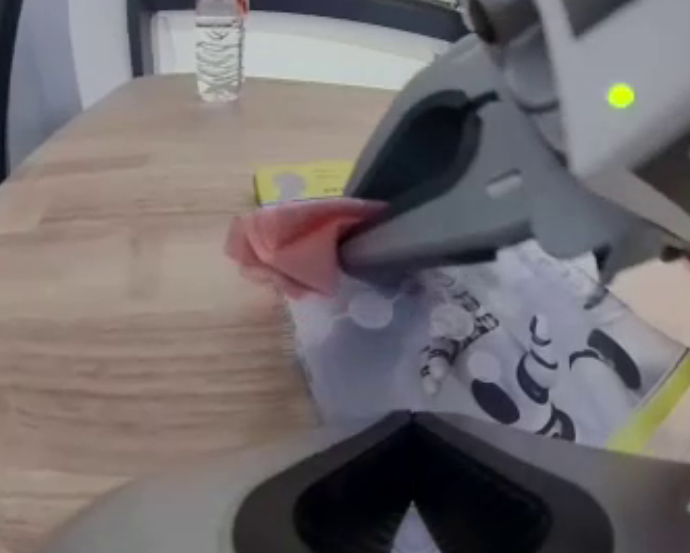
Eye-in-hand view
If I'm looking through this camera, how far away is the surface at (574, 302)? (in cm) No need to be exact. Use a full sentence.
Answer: The z-distance from the camera to the surface at (574, 302) is 16 cm.
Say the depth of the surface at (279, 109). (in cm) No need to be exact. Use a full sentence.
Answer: The distance from the camera to the surface at (279, 109) is 37 cm.
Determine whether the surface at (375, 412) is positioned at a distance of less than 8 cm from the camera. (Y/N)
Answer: N
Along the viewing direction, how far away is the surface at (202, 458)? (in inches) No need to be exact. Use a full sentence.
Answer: The surface at (202, 458) appears at a camera distance of 4 in.
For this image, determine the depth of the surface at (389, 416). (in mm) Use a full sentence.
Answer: The surface at (389, 416) sits 87 mm from the camera.
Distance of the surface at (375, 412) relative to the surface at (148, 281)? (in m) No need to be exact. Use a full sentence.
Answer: The actual distance between the surface at (148, 281) and the surface at (375, 412) is close to 0.14 m.
